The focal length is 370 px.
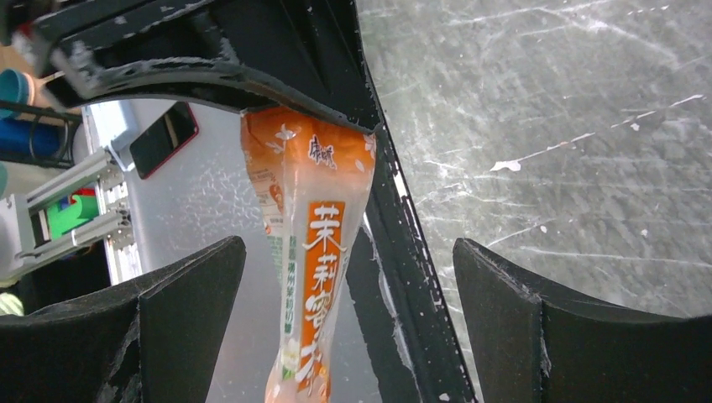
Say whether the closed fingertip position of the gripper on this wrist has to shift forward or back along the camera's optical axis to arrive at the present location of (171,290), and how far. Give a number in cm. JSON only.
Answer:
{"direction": "back", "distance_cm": 5.4}

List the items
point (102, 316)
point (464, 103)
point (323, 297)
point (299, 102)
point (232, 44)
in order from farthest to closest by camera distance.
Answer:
point (464, 103) > point (323, 297) > point (299, 102) > point (232, 44) > point (102, 316)

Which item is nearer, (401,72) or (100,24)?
(100,24)

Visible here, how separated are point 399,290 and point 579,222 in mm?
224

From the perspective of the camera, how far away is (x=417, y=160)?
0.47 m

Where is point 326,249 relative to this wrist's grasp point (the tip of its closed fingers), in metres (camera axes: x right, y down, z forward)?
(-0.010, 0.003, 0.013)

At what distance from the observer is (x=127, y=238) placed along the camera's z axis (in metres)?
0.67

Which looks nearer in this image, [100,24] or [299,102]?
[100,24]

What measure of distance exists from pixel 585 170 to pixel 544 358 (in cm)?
38.9

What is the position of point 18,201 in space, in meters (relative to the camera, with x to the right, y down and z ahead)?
(-0.722, 0.004, 0.755)

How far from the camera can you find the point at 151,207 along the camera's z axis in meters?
0.64

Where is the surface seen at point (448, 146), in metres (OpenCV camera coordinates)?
(0.108, -0.067, 0.457)

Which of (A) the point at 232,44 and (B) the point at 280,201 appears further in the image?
(B) the point at 280,201

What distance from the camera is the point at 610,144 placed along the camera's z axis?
392mm

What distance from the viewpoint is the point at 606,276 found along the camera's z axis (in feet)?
1.26

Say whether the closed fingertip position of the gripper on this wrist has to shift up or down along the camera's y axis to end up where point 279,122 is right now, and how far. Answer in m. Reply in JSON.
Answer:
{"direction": "up", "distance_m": 0.052}

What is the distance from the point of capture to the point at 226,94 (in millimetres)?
164

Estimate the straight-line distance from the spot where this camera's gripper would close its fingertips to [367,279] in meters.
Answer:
0.34

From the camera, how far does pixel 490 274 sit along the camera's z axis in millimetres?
106

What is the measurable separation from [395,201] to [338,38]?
33.9 centimetres

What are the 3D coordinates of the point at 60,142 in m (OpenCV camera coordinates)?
(-1.711, -0.326, 2.036)

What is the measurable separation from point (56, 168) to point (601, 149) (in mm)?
2559

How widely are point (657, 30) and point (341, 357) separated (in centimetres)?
53.2

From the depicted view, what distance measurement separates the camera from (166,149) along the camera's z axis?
62.8cm

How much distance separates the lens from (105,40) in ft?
0.30

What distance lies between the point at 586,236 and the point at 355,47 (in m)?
0.36

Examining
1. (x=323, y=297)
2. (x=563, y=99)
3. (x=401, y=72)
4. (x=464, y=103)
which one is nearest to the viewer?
(x=323, y=297)
